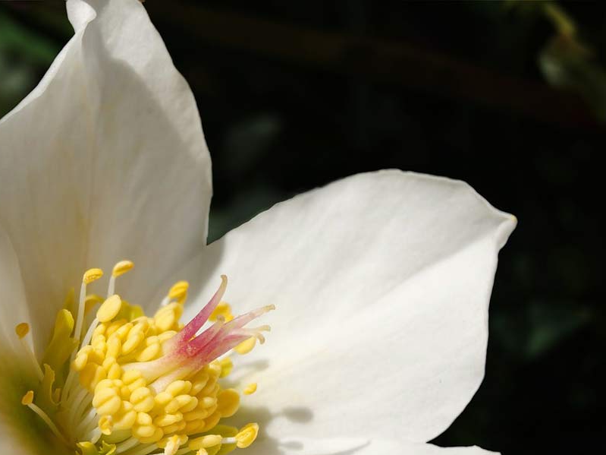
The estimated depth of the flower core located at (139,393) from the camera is 12.7 centimeters.
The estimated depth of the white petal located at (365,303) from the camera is 13.2 centimeters.
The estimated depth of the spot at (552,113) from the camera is 16.4 centimeters.
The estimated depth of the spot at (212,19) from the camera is 16.1 centimeters.
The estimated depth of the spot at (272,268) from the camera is 13.5 centimeters.
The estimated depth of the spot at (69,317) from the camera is 12.9 centimeters.
